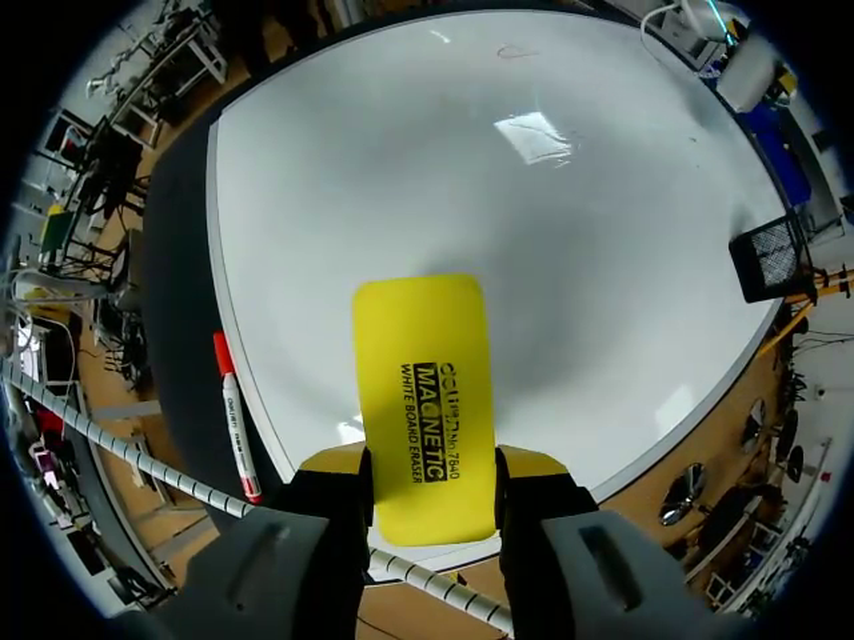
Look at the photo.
Input: How wide does the yellow eraser measure? [metres]
Output: 0.046
